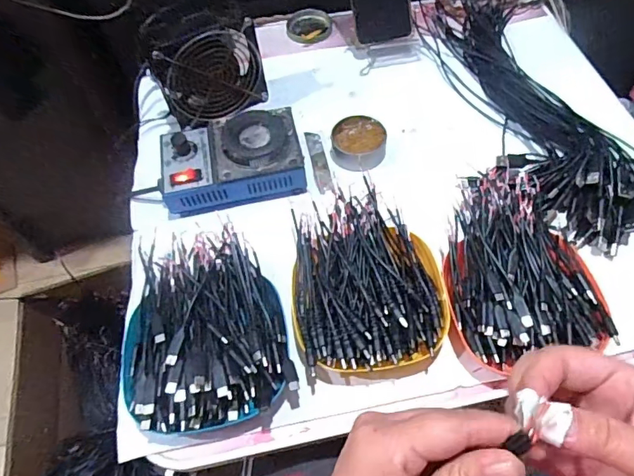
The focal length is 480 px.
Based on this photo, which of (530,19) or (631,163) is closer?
(631,163)

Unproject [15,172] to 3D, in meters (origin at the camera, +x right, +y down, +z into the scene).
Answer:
(-0.634, -0.139, 1.076)

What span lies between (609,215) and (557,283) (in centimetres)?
12.2

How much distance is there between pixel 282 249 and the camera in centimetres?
46.3

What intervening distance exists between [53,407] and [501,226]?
2.587ft

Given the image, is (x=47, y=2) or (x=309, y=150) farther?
(x=47, y=2)

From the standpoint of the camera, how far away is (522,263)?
0.413 m

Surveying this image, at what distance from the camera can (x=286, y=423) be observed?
412mm

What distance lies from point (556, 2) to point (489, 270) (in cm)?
51.1

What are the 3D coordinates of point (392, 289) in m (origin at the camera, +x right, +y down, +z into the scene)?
(0.068, 0.045, 0.423)

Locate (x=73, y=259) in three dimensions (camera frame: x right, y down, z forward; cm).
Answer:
(-56.5, 5.0, 117.7)

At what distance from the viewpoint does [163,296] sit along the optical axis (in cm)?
43.9

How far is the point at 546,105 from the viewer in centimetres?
56.5

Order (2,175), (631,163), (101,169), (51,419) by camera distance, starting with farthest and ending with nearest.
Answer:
(101,169) > (2,175) > (51,419) > (631,163)

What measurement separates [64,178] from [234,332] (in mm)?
946

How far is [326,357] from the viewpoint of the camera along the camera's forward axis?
15.97 inches

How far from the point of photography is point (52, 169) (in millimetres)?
1149

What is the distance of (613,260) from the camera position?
1.506 feet

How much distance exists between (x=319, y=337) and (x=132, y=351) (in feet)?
0.531

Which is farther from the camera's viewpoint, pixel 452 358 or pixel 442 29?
pixel 442 29

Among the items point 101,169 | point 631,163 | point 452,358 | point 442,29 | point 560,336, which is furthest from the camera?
point 101,169

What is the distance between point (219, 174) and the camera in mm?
513

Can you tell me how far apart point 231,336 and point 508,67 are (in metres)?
0.487
